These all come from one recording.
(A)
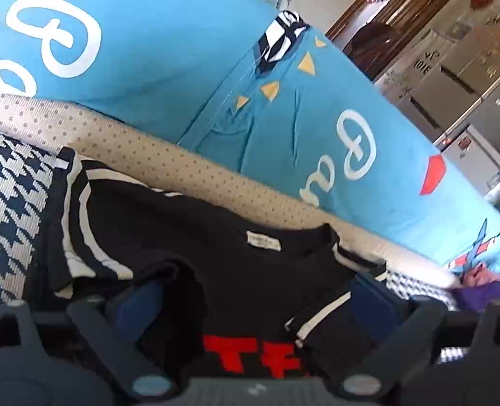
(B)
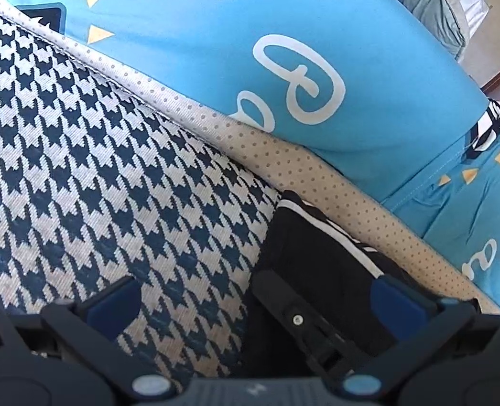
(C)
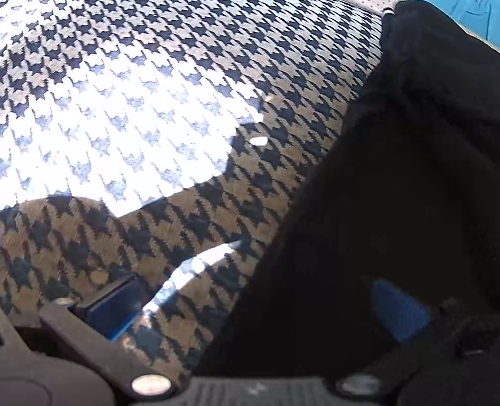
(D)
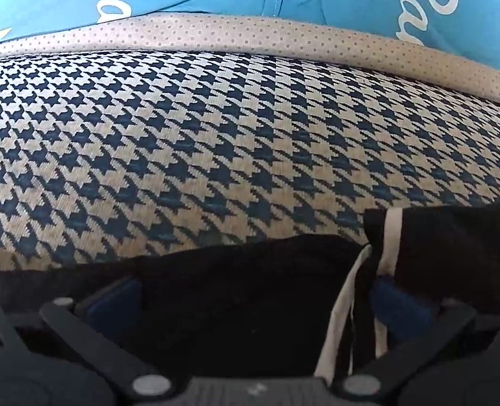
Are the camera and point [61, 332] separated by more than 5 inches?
no
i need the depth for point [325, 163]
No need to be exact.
approx. 9 inches
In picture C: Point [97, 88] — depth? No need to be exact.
approx. 9 inches
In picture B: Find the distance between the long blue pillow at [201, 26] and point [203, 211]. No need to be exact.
approx. 6 inches
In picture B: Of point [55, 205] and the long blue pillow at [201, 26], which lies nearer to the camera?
point [55, 205]
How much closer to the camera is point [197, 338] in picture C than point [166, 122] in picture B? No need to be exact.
5 inches
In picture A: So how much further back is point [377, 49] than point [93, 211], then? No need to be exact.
approx. 69 inches
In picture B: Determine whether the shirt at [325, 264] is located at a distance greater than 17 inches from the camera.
no
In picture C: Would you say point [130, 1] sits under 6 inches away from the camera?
no
